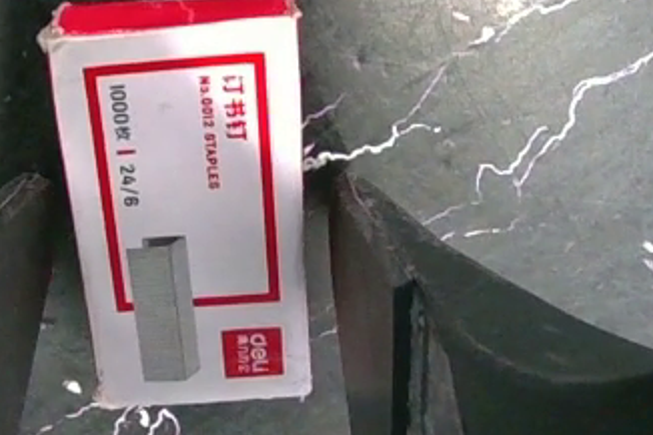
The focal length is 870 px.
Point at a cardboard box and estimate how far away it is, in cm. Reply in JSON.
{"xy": [175, 67], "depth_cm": 12.8}
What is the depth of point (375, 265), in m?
0.10
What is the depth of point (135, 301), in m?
0.14
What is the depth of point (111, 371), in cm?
14.6
